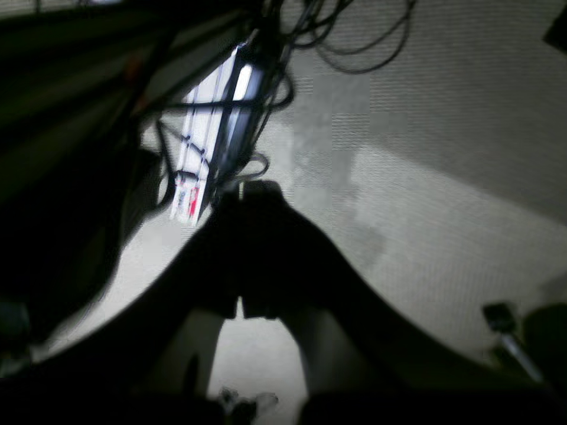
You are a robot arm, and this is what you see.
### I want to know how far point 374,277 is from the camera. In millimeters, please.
It's roughly 717 mm from the lens.

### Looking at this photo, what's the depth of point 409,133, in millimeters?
Point 409,133 sits about 532 mm away.

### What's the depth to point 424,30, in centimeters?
Its depth is about 45.1 cm.

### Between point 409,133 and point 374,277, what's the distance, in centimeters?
Approximately 32.3 cm.

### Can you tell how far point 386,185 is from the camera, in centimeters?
Point 386,185 sits about 58.5 cm away.

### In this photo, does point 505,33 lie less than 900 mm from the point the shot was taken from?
yes

